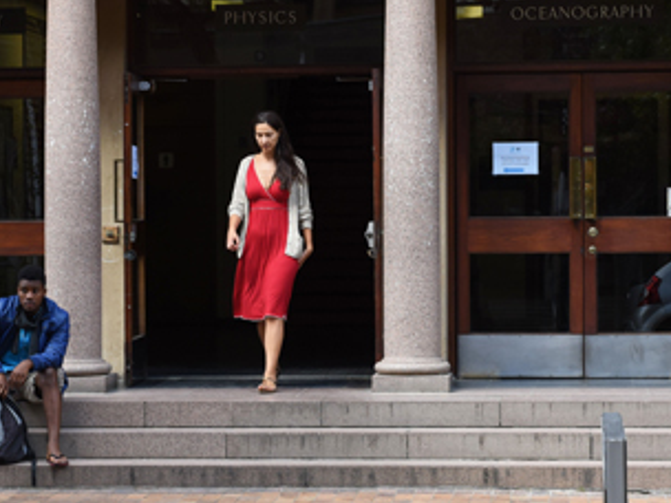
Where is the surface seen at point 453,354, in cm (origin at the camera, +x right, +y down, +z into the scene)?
(95, 82, 1337)

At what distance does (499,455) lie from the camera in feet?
37.7

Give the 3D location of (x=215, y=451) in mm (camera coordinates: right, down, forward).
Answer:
(-834, 1384, 11548)

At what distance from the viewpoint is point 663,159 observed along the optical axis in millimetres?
13335

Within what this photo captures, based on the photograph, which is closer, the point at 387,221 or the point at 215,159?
the point at 387,221

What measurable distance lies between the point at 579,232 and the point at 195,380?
3.28 meters

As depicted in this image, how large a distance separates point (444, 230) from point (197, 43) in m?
2.52

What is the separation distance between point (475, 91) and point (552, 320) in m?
1.94

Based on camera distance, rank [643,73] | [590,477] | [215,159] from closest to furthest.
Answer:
[590,477], [643,73], [215,159]

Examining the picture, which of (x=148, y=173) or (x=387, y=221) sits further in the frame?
(x=148, y=173)

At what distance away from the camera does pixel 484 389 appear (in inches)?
494

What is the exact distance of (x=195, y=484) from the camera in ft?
37.2

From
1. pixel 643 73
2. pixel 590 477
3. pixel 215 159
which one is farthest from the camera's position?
pixel 215 159

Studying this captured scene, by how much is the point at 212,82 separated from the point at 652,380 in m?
7.82

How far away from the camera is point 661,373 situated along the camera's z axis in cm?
1327

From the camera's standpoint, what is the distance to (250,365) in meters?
14.4

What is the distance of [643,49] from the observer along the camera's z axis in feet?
43.6

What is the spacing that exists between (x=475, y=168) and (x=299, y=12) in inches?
74.8

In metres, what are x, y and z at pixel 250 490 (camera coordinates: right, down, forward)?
(-0.57, 1.61, 11.20)

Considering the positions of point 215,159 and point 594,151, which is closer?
point 594,151

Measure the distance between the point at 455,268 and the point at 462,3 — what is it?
2130 mm

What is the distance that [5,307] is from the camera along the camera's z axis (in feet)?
36.9

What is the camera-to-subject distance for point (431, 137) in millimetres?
12112
